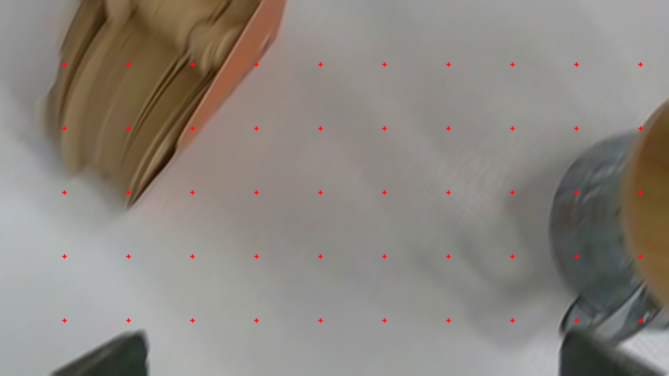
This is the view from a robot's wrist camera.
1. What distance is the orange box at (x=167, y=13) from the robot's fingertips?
Around 18.3 cm, I'd say.
